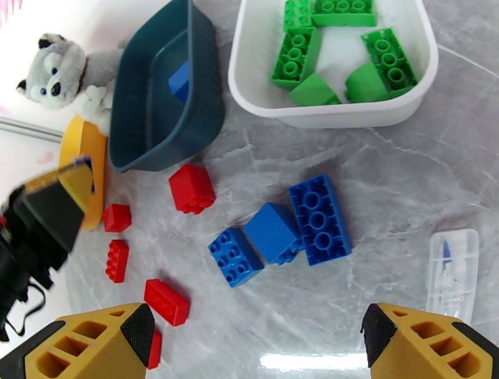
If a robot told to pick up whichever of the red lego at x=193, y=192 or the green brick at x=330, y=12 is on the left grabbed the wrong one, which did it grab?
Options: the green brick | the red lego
the green brick
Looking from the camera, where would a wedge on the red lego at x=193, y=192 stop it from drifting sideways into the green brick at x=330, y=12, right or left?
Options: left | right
right
